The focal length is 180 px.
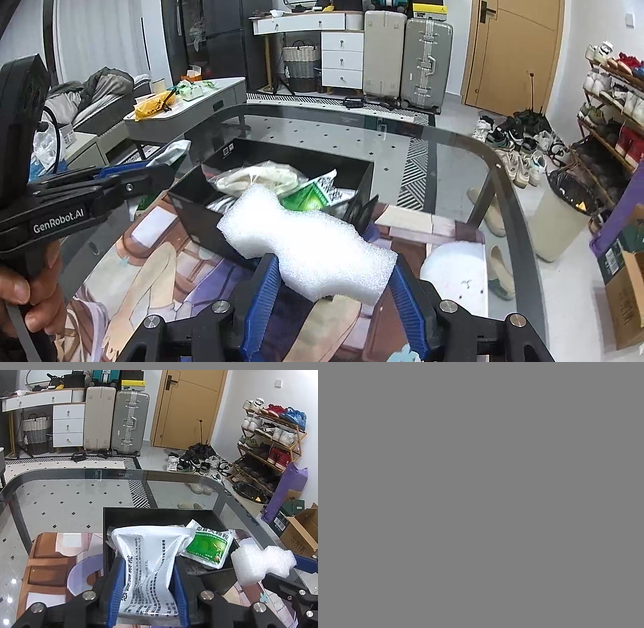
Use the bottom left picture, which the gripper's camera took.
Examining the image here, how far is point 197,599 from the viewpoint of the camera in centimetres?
7.6

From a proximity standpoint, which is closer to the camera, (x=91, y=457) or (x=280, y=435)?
(x=280, y=435)

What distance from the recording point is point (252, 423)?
146.1 cm

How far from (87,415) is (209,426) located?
5.767ft

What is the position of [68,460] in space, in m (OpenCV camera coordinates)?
(-0.901, -0.409, 1.597)

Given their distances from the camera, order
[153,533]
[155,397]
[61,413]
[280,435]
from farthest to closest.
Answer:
[155,397]
[61,413]
[280,435]
[153,533]

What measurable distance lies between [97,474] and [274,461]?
147.5 cm

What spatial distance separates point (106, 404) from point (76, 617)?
1.883 meters

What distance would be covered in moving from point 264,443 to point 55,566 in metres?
1.909

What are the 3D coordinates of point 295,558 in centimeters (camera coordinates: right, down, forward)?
(17.2, 6.7, 16.3)

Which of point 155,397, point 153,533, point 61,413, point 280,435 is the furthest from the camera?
point 155,397

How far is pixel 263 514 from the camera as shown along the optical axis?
1379mm

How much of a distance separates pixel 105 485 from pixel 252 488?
3.341ft

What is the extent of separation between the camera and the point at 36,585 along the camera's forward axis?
0.175m

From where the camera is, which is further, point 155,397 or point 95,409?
point 155,397

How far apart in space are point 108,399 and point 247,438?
1470 millimetres

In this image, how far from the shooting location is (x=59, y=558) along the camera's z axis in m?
0.224

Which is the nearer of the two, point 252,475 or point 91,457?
point 252,475

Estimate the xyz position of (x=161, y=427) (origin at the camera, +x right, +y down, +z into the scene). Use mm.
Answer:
(47, -1002, 2340)

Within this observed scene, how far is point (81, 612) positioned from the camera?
0.059m

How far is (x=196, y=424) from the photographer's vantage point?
2407 mm

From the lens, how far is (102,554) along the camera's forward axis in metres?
0.253

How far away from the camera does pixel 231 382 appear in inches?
80.25
